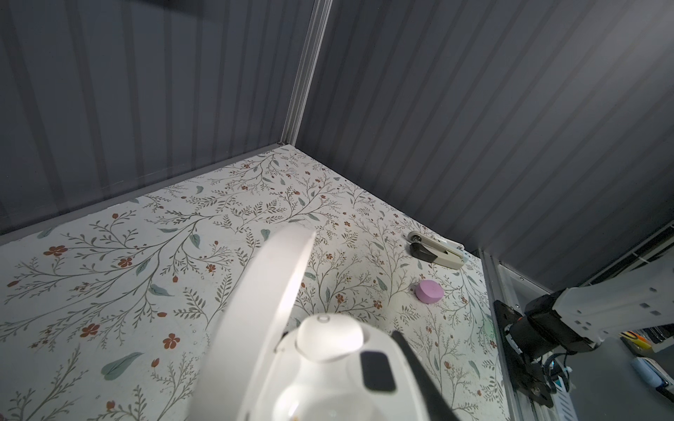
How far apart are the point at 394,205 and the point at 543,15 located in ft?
1.79

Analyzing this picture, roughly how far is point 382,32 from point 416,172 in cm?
37.5

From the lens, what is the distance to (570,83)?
0.53 metres

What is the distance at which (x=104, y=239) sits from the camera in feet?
1.12

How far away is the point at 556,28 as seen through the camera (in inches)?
20.10

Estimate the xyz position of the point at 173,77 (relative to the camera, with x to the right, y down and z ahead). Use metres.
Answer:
(-0.286, -0.217, 0.413)

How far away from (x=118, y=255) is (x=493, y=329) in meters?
0.69

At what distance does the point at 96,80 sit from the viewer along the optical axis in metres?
0.33

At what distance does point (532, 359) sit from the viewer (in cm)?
45.6

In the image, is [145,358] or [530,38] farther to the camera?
[530,38]

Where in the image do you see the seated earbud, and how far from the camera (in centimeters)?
[330,337], 7.3 centimeters

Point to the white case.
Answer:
(329,378)

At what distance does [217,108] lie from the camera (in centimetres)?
53.1

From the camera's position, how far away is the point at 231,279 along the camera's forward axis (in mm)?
370

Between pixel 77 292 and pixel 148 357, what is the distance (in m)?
0.12

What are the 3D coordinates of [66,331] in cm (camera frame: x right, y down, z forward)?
(-29.2, 12.3, 25.4)

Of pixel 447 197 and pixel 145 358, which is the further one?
pixel 447 197

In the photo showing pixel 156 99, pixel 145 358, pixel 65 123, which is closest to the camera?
pixel 145 358

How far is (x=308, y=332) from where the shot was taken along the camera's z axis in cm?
7.4
